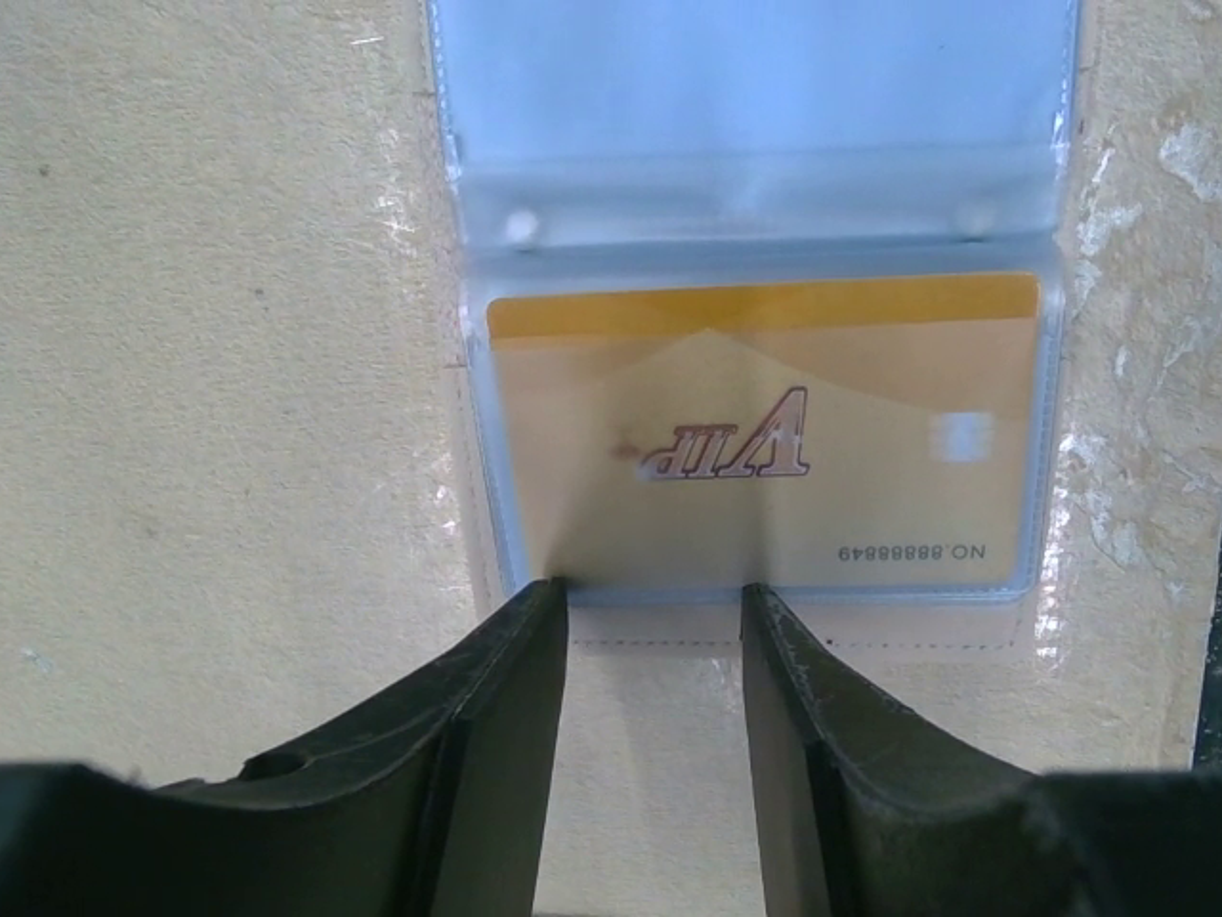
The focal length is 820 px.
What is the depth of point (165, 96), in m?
0.14
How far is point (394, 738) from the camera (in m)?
0.08
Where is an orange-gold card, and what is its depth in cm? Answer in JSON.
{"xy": [768, 434], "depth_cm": 13.7}
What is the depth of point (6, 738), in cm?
18.1
